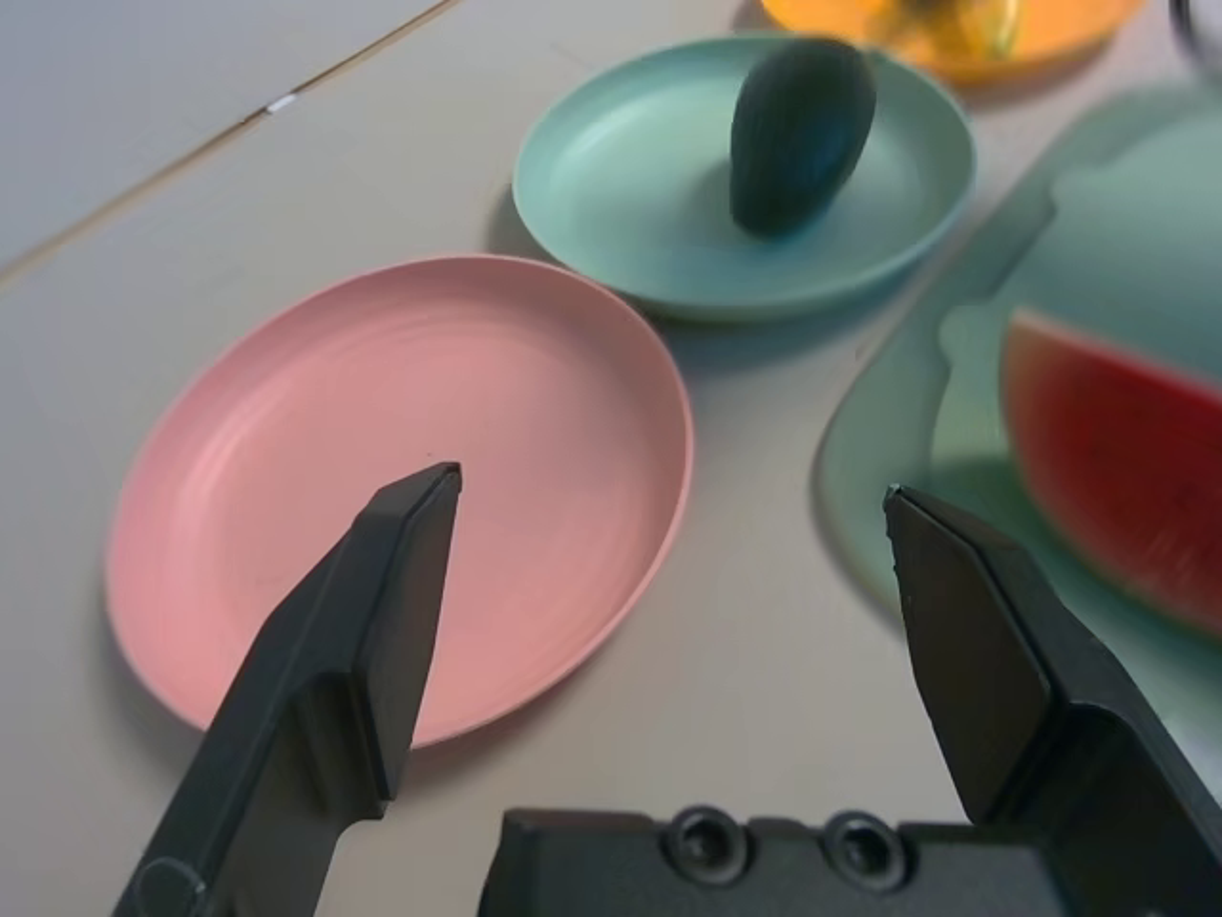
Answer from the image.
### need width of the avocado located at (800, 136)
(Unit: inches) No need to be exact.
2 in

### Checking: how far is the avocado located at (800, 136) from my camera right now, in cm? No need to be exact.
27 cm

